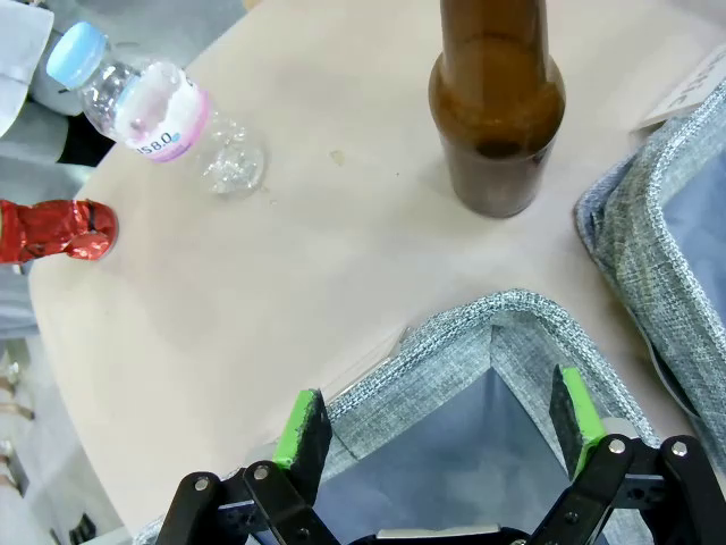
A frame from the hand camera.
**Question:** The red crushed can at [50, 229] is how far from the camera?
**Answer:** about 26.8 centimeters

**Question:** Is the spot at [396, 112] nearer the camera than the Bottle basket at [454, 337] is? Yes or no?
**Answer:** no

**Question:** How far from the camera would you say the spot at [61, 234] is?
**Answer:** about 27.9 centimeters

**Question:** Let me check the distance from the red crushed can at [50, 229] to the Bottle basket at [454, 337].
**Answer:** about 32.0 centimeters

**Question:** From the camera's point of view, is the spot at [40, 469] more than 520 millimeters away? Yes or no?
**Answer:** yes

